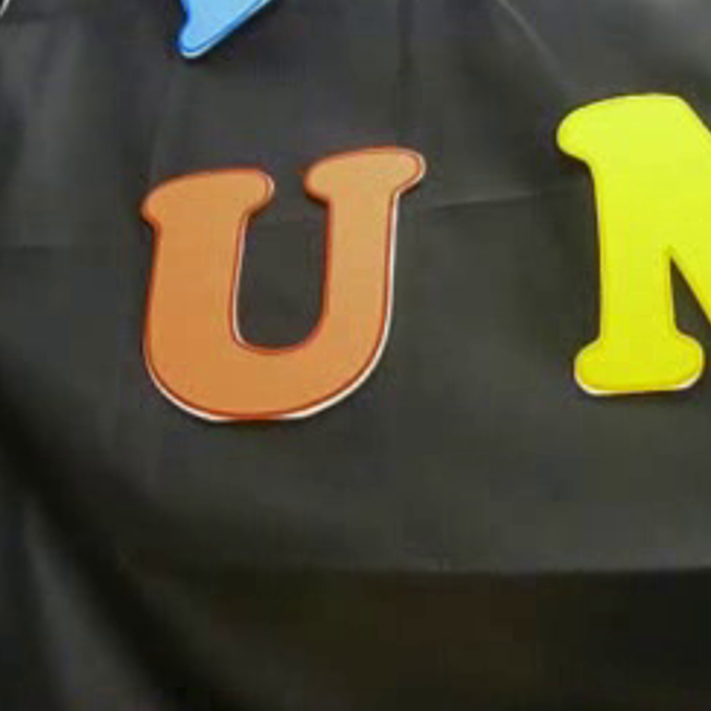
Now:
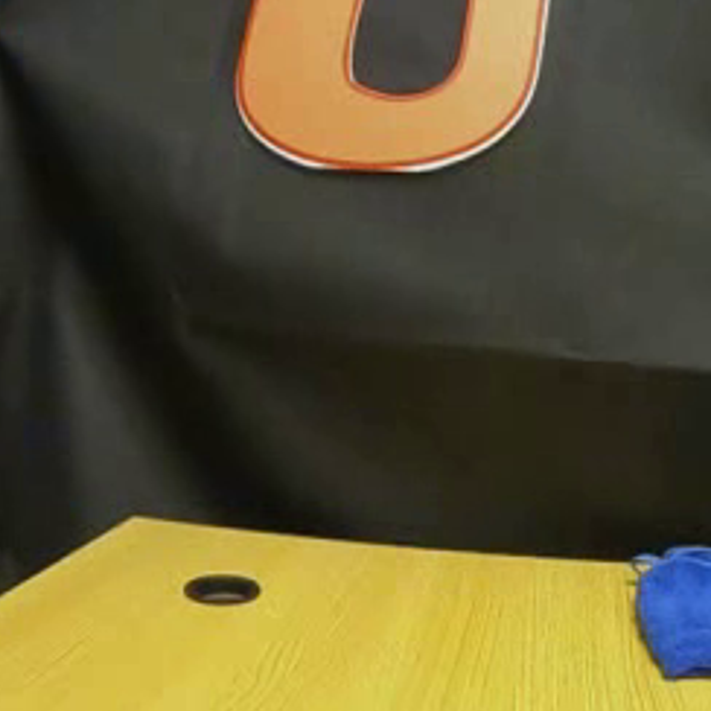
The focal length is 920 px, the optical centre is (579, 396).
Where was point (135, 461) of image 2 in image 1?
[106, 674]
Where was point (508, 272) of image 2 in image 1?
[382, 496]
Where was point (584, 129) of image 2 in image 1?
[435, 362]
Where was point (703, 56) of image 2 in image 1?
[532, 278]
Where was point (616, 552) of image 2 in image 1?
out of view
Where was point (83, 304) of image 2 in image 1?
[48, 539]
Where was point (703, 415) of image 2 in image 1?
[565, 608]
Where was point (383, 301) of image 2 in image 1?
[282, 529]
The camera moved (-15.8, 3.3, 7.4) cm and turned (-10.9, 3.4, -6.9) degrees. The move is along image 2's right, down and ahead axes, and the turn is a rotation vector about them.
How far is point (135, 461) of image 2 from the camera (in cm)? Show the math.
Same point in image 1: (106, 674)
Lens distortion: too large to triangulate
Depth ≈ 70.9 cm
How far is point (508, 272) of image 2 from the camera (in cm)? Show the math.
Same point in image 1: (382, 496)
Lens distortion: too large to triangulate
Depth ≈ 66.3 cm
